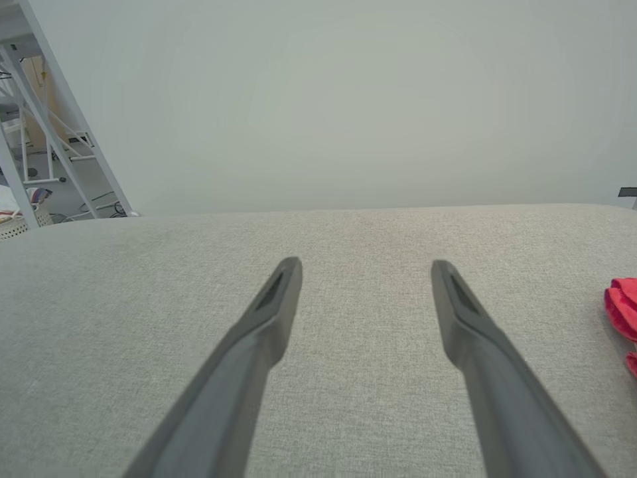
the surface at [310, 334]/the surface at [133, 22] closer to camera: surface at [310, 334]
the surface at [565, 79] depth (centimeters): 48.3
the surface at [133, 86] or the surface at [583, 111] farther away: surface at [133, 86]
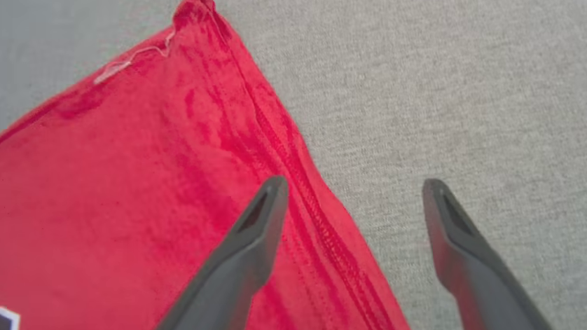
the garment at [104, 198]/the surface at [49, 64] closer to camera: garment at [104, 198]
the surface at [73, 47] depth (centimeters): 27.1
the surface at [24, 258] or the surface at [465, 305] farther away: surface at [24, 258]
